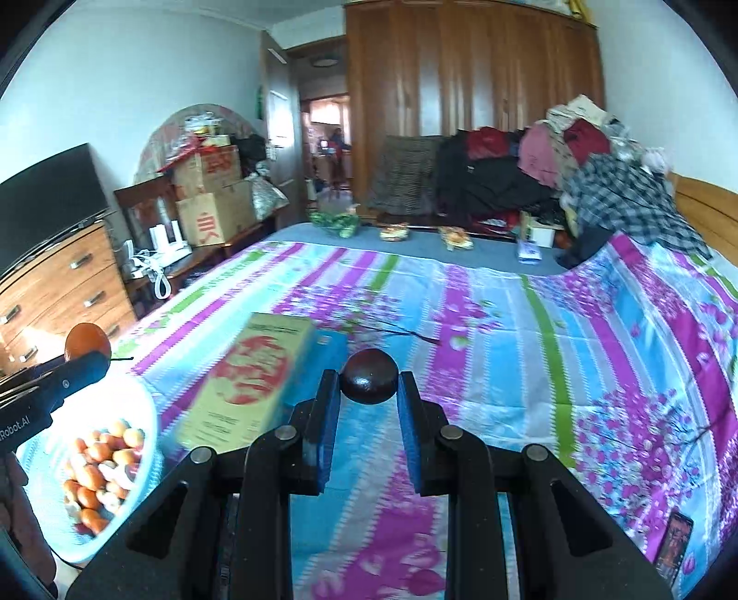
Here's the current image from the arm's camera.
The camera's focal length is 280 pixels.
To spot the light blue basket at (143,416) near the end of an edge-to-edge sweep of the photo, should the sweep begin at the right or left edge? right
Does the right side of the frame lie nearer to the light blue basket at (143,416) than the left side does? no
